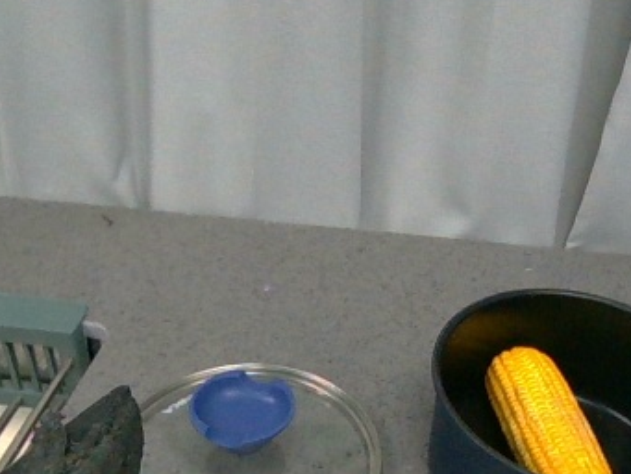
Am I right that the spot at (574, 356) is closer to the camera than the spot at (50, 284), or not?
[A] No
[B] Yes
[B]
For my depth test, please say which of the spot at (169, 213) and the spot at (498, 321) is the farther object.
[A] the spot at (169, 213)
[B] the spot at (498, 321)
[A]
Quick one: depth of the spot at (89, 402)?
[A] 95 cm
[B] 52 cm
[B]
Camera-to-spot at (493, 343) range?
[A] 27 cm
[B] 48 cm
[B]
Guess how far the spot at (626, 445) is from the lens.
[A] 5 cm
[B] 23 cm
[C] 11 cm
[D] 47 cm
[D]
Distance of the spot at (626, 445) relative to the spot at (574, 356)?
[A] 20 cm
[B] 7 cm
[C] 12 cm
[B]
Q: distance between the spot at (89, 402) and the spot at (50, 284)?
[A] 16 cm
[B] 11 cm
[A]
